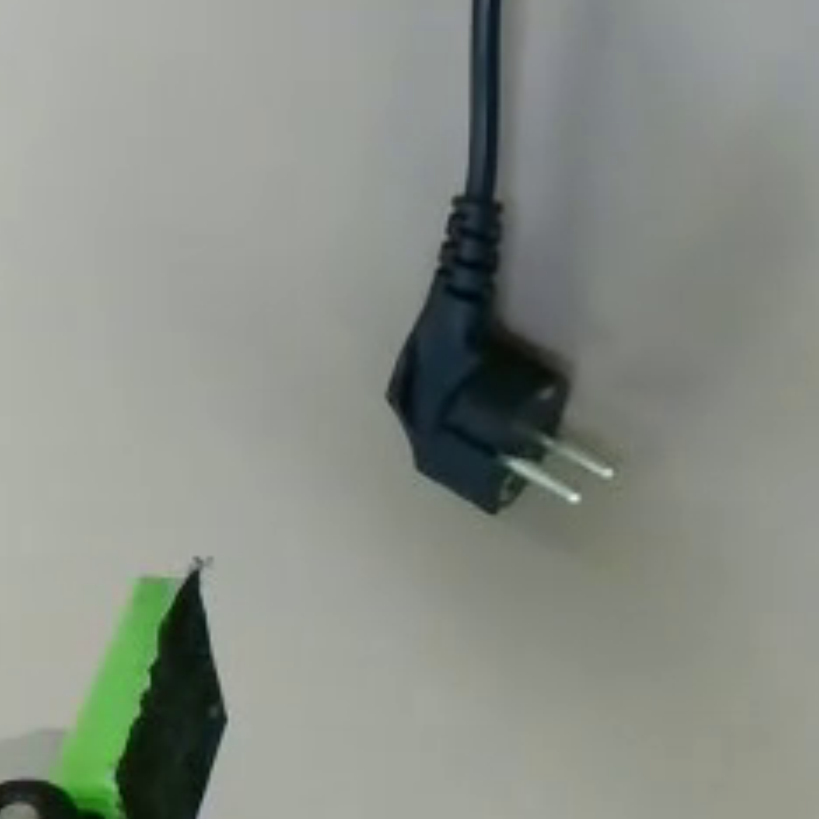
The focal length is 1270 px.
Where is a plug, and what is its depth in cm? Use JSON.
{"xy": [474, 393], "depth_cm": 27.8}
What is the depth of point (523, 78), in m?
0.300
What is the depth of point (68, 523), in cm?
32.4
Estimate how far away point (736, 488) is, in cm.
29.8
